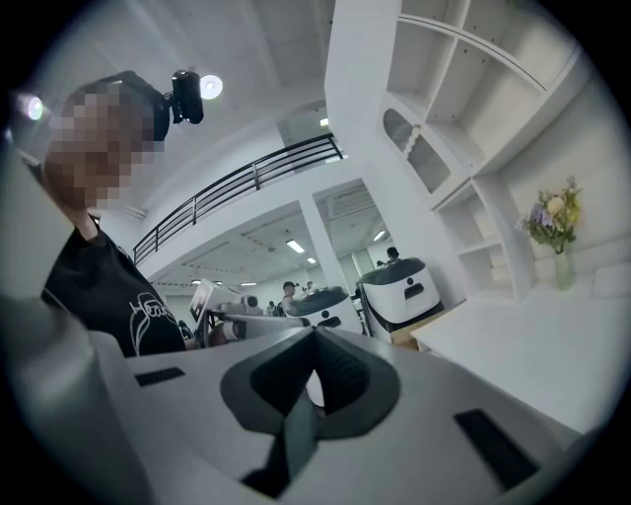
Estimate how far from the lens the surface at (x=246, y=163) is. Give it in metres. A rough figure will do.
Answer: 2.58m.
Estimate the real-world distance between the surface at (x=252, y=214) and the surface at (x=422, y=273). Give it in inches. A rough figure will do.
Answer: 87in.
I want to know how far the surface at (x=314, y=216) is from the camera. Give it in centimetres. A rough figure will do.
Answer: 198cm.
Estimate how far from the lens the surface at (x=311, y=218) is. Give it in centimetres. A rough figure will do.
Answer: 198cm.
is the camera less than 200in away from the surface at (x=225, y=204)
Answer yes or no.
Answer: Yes.
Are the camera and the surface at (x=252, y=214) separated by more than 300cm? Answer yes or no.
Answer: No.
